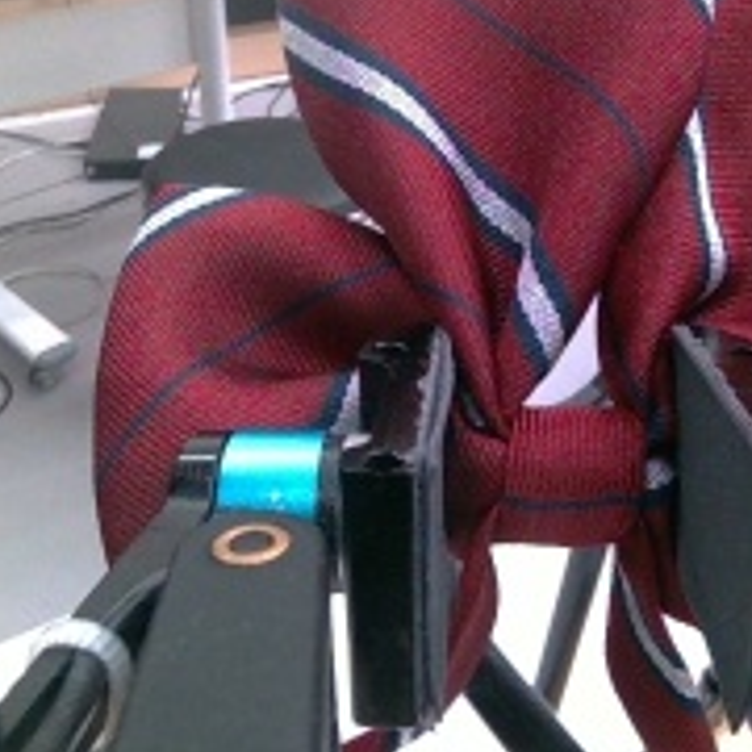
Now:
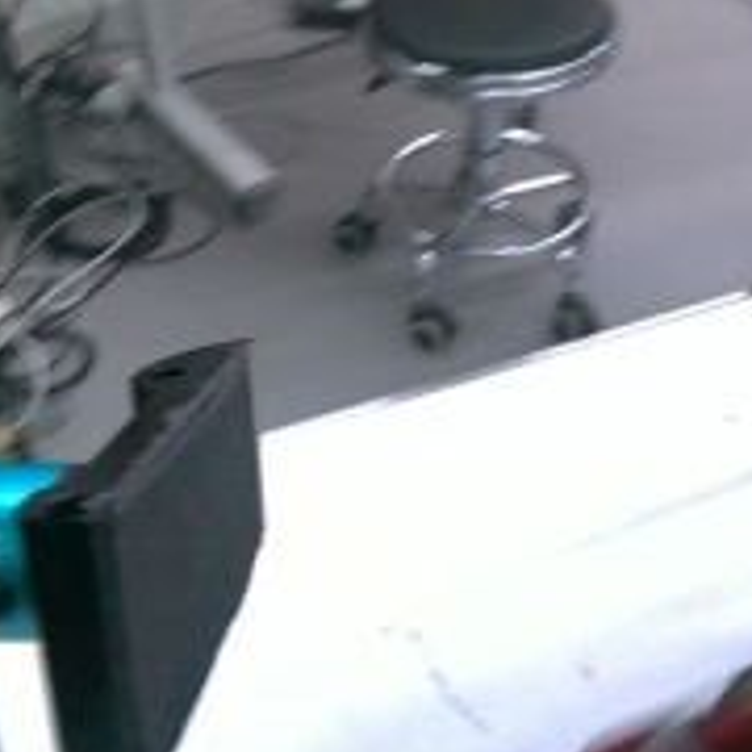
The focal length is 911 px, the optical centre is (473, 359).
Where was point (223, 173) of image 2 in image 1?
[15, 339]
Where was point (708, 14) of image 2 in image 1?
hidden
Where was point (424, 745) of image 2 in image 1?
out of view
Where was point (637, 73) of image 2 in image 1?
hidden
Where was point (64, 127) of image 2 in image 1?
out of view
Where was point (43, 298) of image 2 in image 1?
out of view
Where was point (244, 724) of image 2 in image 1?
out of view
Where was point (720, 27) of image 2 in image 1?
hidden
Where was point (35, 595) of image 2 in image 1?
on the gripper
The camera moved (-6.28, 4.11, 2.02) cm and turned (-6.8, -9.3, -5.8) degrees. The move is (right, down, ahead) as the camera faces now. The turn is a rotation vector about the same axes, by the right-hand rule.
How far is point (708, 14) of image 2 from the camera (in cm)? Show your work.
Same point in image 1: hidden, so can't triangulate
Depth ≈ 219.6 cm
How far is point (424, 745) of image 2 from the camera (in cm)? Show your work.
Same point in image 1: out of view, so can't triangulate
Depth ≈ 24.7 cm
